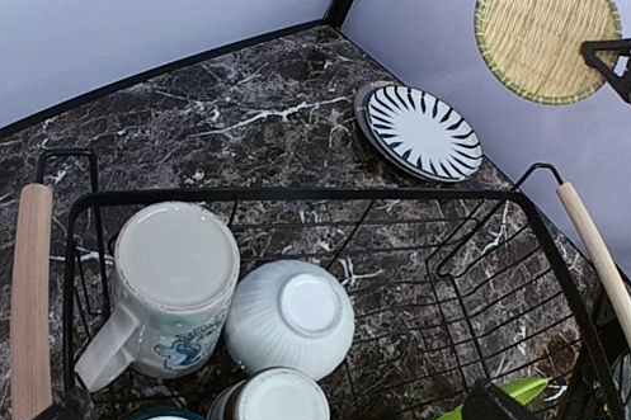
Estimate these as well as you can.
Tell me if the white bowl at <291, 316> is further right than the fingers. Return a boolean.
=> true
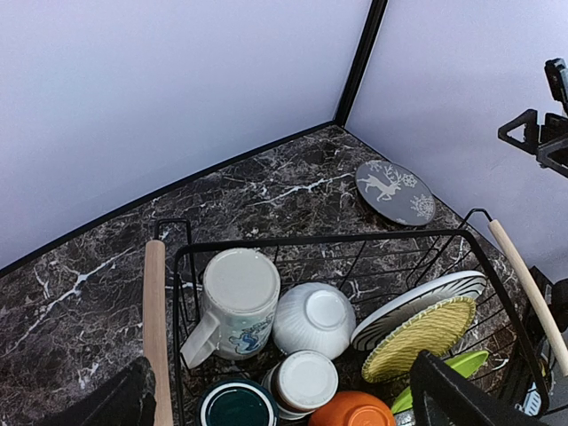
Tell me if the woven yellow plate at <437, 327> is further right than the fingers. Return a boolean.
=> true
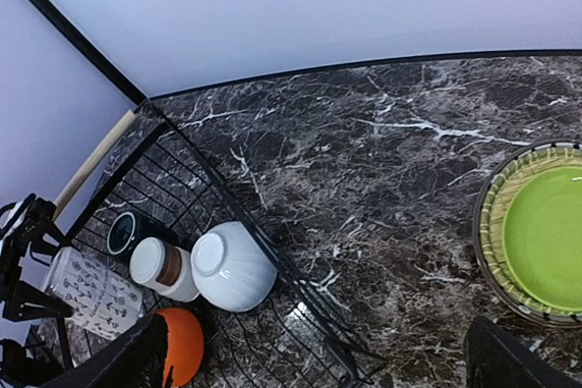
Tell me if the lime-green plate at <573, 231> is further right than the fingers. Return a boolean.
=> true
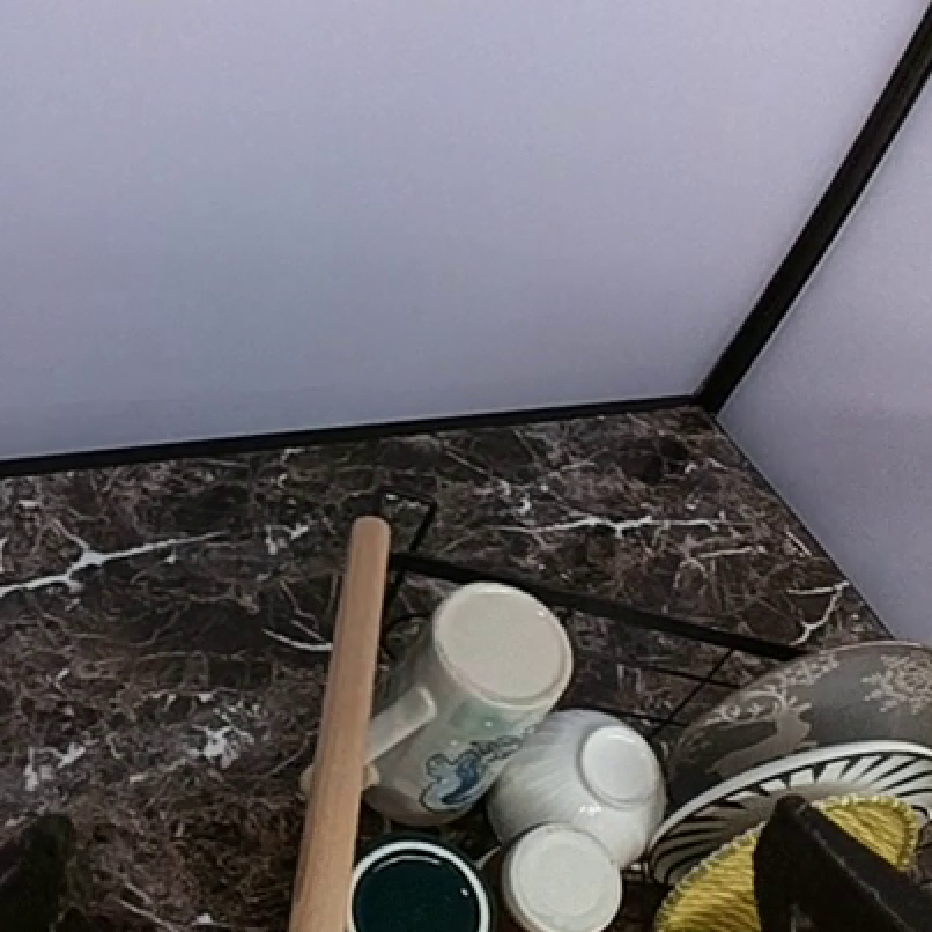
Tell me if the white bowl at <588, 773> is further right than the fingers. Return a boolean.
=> true
